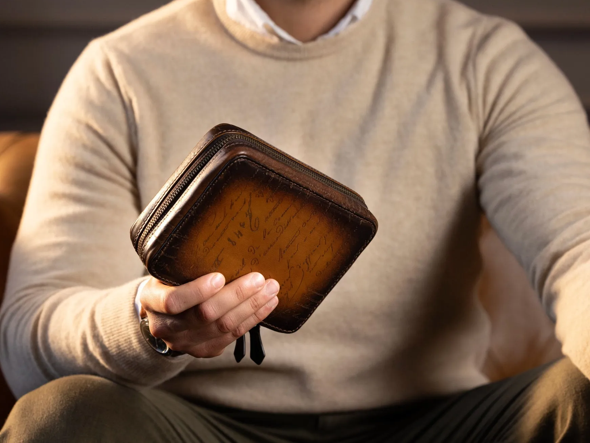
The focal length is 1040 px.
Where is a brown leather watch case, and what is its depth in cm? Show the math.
Position in the image: (253, 222)
Edge pixels: (151, 201), (366, 245)
Size in pixels = sqrt((366 - 151)^2 + (245 - 201)^2) = 219 px
True size: about 20.8 cm
Depth = focal length * true size / size in pixels = 1040 * 20.8 / 219 = 98.8 cm
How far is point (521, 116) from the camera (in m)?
1.308
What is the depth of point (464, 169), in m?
1.321
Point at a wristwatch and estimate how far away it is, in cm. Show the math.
Position in the image: (156, 341)
Edge pixels: (140, 325), (172, 356)
Size in pixels = sqrt((172 - 140)^2 + (356 - 325)^2) = 45 px
True size: about 4.6 cm
Depth = focal length * true size / size in pixels = 1040 * 4.6 / 45 = 106.3 cm
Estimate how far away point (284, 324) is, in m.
1.067
